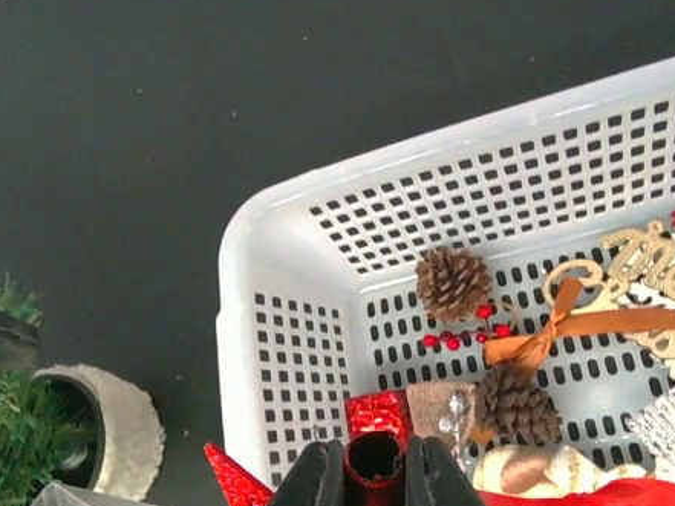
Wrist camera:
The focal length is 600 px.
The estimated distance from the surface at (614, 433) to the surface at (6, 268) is 20 inches.
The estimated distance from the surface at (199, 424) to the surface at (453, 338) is 8 inches.
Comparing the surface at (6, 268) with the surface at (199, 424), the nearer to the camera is the surface at (199, 424).
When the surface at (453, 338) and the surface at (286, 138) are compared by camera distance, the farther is the surface at (286, 138).
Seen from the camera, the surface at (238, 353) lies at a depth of 12 inches.
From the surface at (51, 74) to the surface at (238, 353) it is 16 inches.
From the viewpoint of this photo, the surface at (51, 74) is 23 inches away.
